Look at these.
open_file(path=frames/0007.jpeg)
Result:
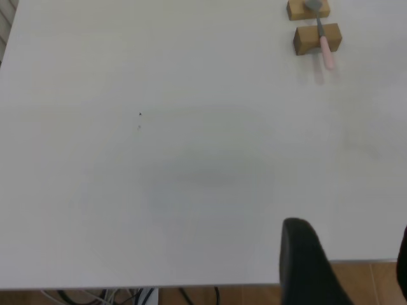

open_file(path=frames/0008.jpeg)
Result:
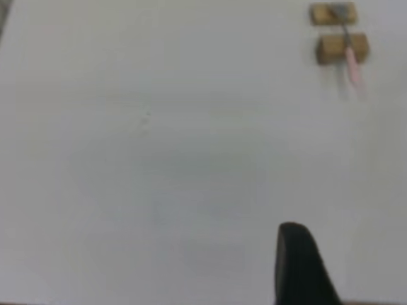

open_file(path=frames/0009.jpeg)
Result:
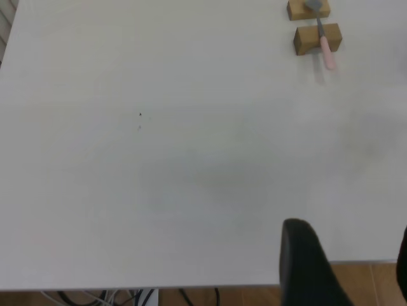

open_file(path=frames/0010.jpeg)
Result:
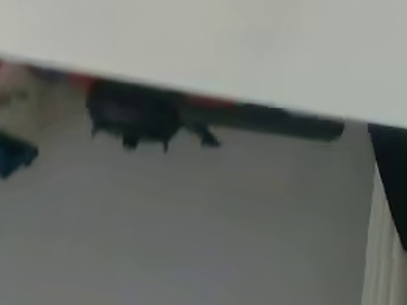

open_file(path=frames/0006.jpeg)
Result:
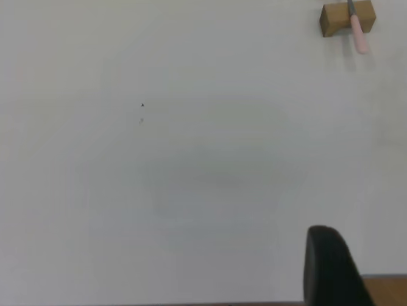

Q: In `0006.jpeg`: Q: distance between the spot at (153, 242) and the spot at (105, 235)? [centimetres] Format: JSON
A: {"estimate_cm": 5.1}
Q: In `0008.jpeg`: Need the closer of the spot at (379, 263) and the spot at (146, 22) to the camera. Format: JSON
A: {"estimate": "spot at (379, 263)"}
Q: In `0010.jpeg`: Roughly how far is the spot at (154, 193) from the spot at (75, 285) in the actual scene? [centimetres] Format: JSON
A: {"estimate_cm": 14.2}
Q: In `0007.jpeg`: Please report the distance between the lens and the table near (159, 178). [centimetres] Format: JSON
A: {"estimate_cm": 49.9}
